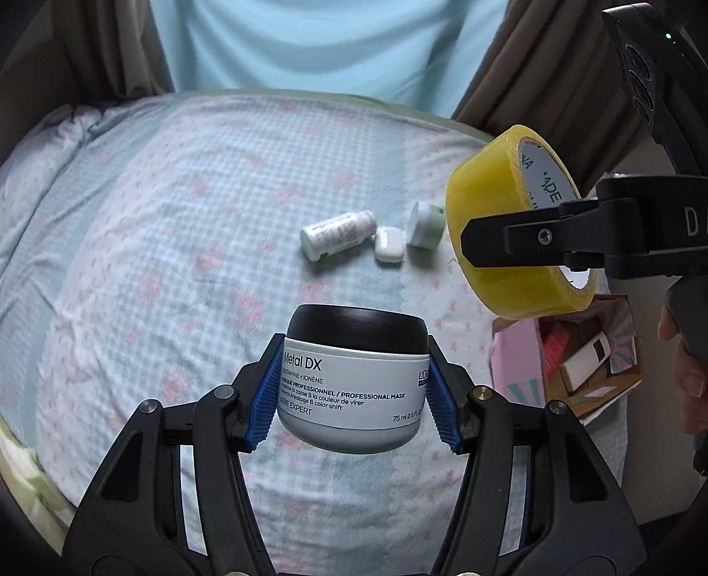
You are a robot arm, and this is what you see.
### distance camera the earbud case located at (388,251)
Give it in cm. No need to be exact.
The depth is 40 centimeters.

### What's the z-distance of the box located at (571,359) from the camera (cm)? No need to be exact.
It's 34 centimeters away.

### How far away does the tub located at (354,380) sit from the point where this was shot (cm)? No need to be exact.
The camera is 7 centimeters from the tub located at (354,380).

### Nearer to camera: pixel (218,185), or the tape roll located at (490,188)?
The tape roll located at (490,188) is closer.

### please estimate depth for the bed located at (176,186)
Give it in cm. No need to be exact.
Approximately 41 centimeters.

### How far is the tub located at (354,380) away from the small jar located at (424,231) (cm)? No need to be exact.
34 centimeters

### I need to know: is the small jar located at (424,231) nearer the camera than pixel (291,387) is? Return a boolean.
false

